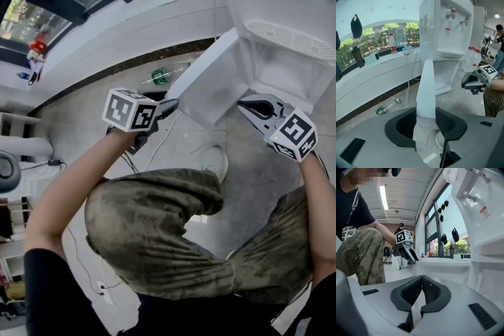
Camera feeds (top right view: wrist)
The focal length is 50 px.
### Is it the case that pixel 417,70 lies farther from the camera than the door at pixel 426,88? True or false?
True.

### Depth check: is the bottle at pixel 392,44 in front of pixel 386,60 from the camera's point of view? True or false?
False.

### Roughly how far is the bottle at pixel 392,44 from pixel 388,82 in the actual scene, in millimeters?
405 mm.

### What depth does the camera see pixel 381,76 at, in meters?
0.416 m.

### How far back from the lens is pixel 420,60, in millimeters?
559 mm.

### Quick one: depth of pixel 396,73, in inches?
19.4 in.

